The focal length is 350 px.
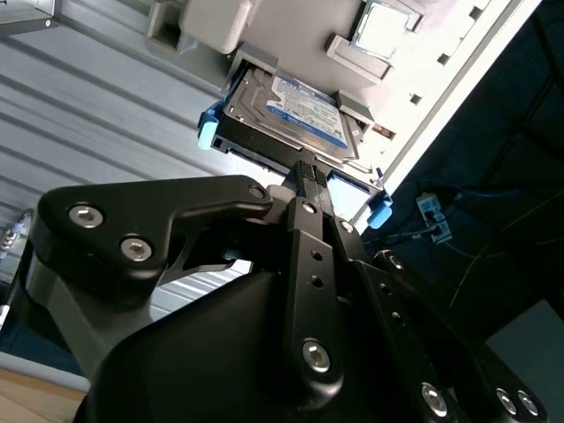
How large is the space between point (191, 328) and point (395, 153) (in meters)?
0.331

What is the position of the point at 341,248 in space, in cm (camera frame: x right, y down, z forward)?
(1.9, 1.2, 11.4)

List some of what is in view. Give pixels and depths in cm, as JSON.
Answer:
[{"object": "disk", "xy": [291, 108], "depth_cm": 23.7}]

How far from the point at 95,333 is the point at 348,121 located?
0.250 metres

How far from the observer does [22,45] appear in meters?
0.314

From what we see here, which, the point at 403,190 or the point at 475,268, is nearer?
the point at 403,190

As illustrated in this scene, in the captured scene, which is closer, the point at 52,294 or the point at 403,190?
the point at 52,294

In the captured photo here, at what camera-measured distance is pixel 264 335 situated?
73mm

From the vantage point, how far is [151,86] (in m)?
0.330

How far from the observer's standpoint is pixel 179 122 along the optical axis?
34.9 cm

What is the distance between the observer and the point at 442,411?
0.215ft

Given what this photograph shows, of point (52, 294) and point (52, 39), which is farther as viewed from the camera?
point (52, 39)

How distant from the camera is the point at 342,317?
89 millimetres

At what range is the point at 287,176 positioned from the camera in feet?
0.545

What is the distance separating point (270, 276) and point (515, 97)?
4.208 ft

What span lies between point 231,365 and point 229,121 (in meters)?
0.144

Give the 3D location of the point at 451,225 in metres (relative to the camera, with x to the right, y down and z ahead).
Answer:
(0.649, 0.054, 1.337)

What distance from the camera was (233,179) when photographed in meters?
0.114
